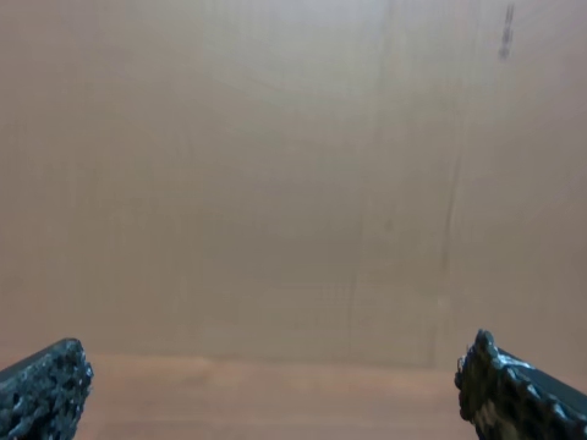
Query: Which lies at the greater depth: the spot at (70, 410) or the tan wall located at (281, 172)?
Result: tan wall located at (281, 172)
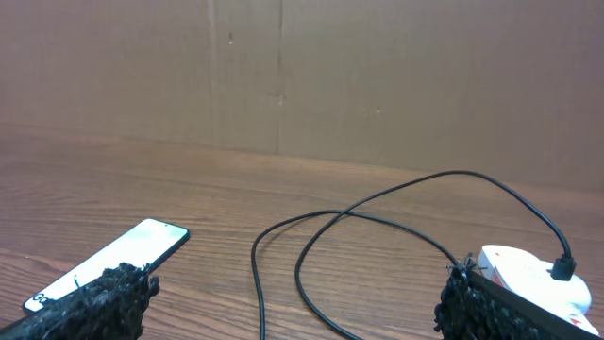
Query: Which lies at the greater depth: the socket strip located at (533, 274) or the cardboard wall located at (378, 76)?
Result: cardboard wall
